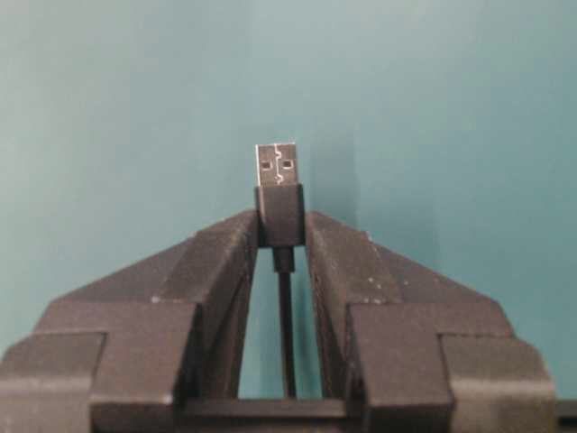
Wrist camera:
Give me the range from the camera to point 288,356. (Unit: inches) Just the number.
6.7
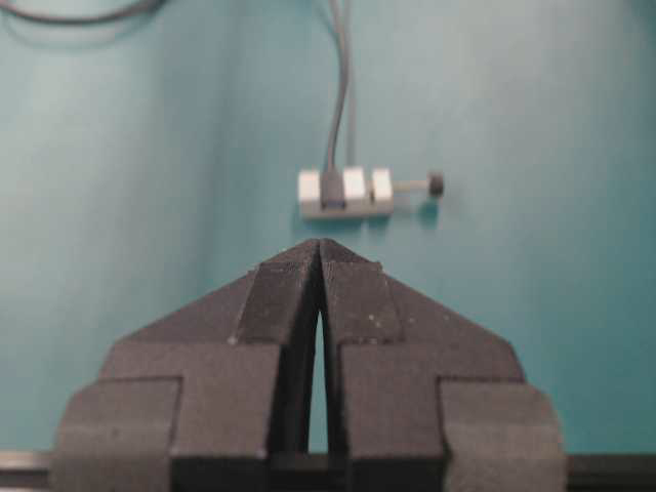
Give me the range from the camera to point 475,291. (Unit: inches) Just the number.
17.3
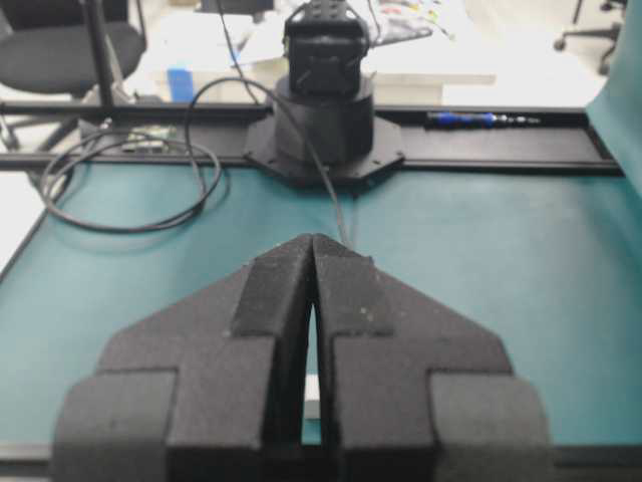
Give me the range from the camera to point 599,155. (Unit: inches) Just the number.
30.1
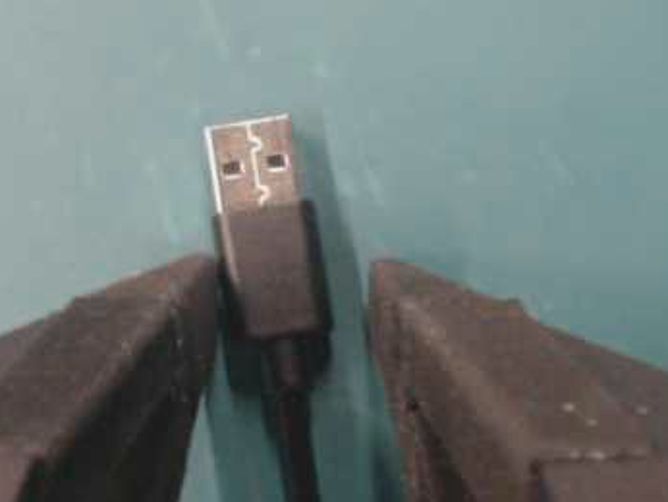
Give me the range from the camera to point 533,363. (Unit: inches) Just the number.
4.2
